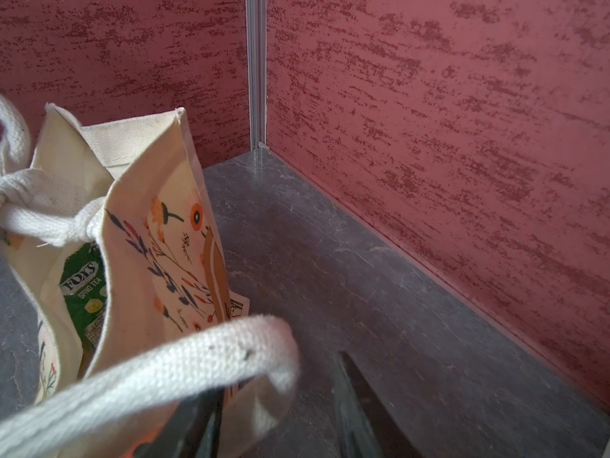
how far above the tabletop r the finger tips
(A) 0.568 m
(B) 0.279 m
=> B
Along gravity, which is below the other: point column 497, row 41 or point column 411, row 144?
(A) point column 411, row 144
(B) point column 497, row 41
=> A
